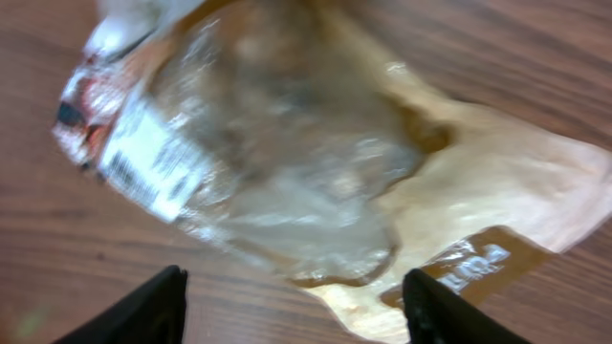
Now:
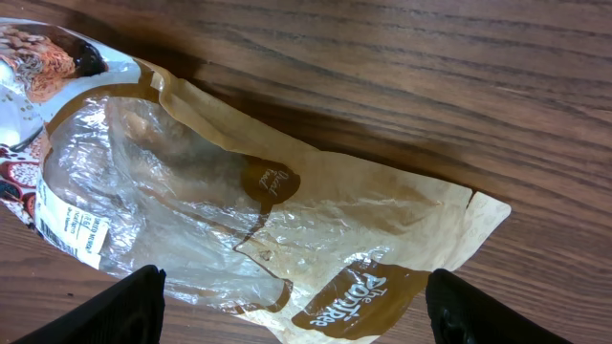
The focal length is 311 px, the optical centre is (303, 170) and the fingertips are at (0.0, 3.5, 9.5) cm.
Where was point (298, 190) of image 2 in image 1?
[457, 139]
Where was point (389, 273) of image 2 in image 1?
[515, 247]
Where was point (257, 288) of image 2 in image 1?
[350, 256]
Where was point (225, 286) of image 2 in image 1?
[310, 253]
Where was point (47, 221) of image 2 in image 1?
[126, 155]
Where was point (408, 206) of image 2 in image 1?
[564, 171]
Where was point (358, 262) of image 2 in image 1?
[491, 230]
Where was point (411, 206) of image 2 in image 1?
[565, 172]
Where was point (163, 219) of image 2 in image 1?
[287, 160]
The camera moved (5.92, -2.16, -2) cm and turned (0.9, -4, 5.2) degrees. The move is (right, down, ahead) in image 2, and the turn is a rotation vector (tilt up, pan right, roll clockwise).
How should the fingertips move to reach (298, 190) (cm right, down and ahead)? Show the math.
In image 1: (457, 139)
Lens distortion: small
Corrected for the turn = (457, 139) rotated by (-0.9, 4, -5.2) degrees = (481, 128)
Shift in x = 481 - 298 = 183 px
Pixels from centre = 481 - 303 = 178 px
Depth = (focal length · move right - pixels from centre · move ahead) / shift = (311 · 5.92 - 178 · (-2)) / 183 = (1841.12 - (-356)) / 183 = 2197.12 / 183 = 12.0 cm
Right of the camera = (x - centre x) · depth / focal length = (298 - 303) · 12.0 / 311 = -0.2 cm
Down from the camera = (y - centre y) · depth / focal length = (190 - 170) · 12.0 / 311 = 0.8 cm
Offset = (right, down, depth) - fingertips = (-0.2, 0.8, 12.0) - (0.0, 3.5, 9.5) = (-0.2, -2.7, 2.5) cm
Would the fingertips close on that exact spot? no
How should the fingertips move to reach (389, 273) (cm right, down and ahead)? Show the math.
In image 1: (515, 247)
Lens distortion: small
Corrected for the turn = (515, 247) rotated by (-0.9, 4, -5.2) degrees = (556, 235)
Shift in x = 556 - 389 = 167 px
Pixels from centre = 556 - 303 = 253 px
Depth = (focal length · move right - pixels from centre · move ahead) / shift = (311 · 5.92 - 253 · (-2)) / 167 = (1841.12 - (-506)) / 167 = 2347.12 / 167 = 14.1 cm
Right of the camera = (x - centre x) · depth / focal length = (389 - 303) · 14.1 / 311 = 3.9 cm
Down from the camera = (y - centre y) · depth / focal length = (273 - 170) · 14.1 / 311 = 4.7 cm
Offset = (right, down, depth) - fingertips = (3.9, 4.7, 14.1) - (0.0, 3.5, 9.5) = (3.9, 1.2, 4.6) cm
Would the fingertips close on that exact spot? no
